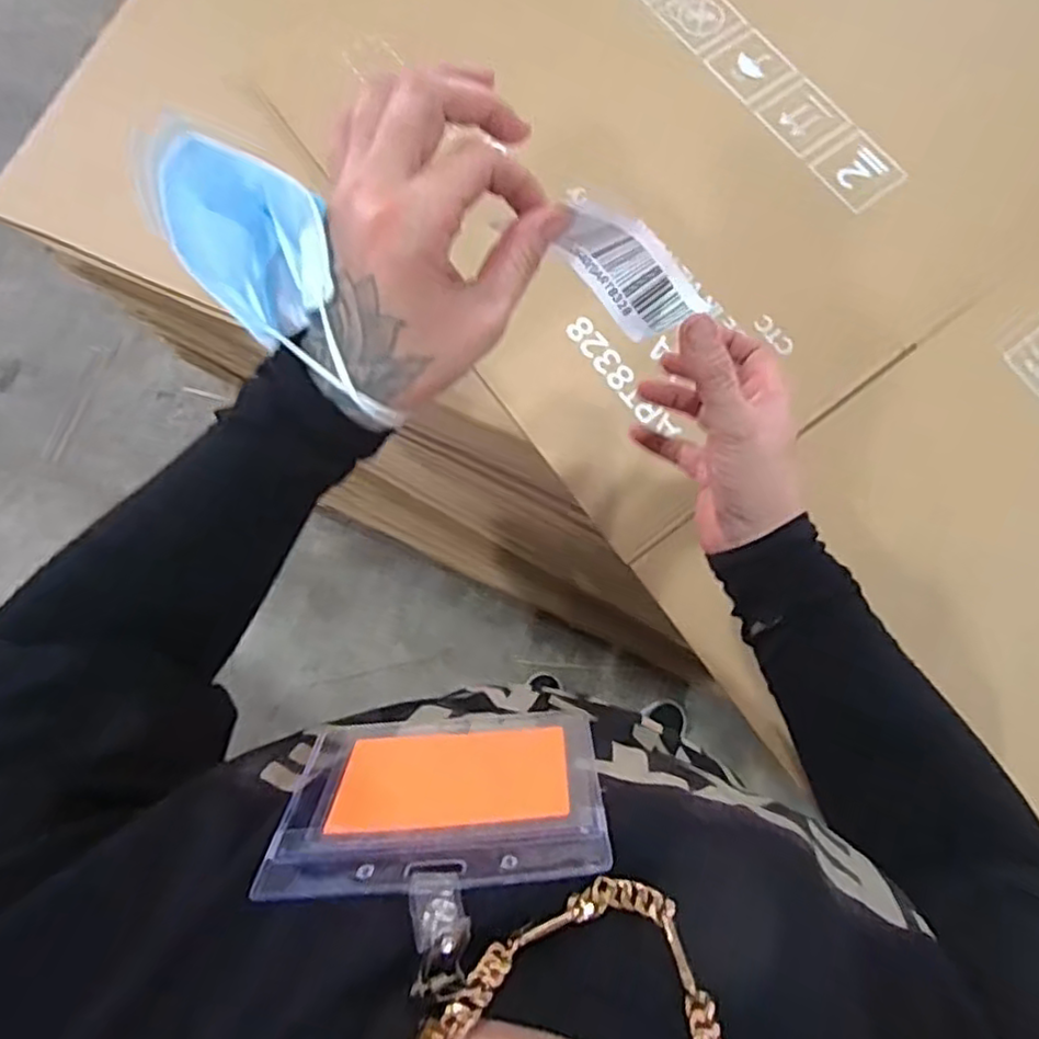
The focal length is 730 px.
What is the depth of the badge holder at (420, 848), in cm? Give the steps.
Endpoints: (263, 857), (612, 855)
Physical size ≈ 11.1 cm
Size in pixels = √((612 - 263)² + (857 - 855)²) = 349 px
Distance from the camera = focal length × physical size / size in pixels = 730 × 11.1 / 349 = 23.2 cm
